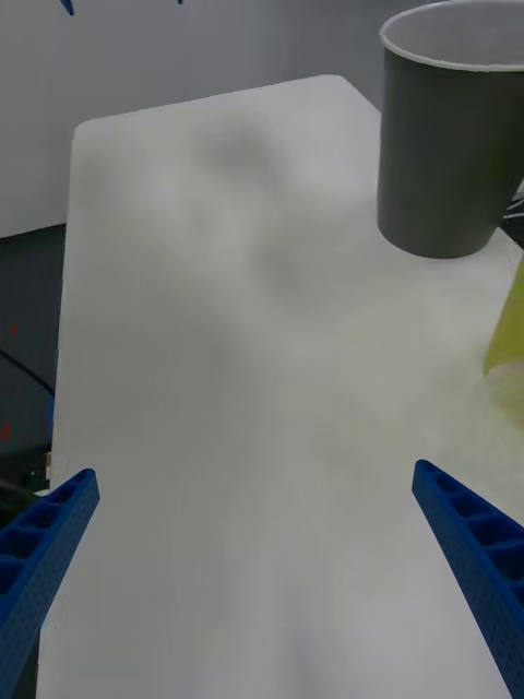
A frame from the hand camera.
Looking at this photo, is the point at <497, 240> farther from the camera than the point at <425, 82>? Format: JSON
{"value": true}
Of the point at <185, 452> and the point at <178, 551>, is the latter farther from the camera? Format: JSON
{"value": false}
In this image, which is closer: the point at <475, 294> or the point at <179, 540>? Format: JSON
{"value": "point at <179, 540>"}
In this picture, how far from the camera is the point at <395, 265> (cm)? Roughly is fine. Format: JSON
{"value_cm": 56}
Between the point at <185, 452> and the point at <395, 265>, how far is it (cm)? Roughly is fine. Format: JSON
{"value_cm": 36}
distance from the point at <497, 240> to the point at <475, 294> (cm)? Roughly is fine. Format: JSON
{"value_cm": 11}
